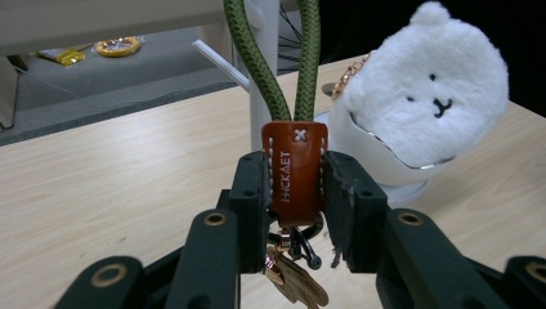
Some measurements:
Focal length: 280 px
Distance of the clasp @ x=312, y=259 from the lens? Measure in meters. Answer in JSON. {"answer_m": 0.106}
